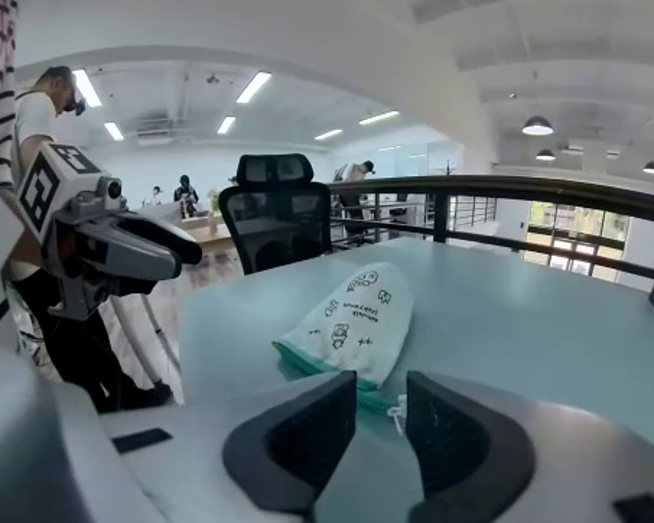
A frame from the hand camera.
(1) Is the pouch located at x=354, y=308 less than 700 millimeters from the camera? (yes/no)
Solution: Yes
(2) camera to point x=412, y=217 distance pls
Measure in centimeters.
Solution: About 442.3 centimeters
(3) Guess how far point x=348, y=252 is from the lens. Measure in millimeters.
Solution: About 712 millimeters
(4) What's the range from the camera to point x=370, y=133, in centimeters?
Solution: About 532.8 centimeters
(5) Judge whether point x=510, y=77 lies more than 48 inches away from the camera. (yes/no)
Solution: Yes
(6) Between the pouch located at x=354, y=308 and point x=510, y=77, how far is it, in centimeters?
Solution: About 540.1 centimeters
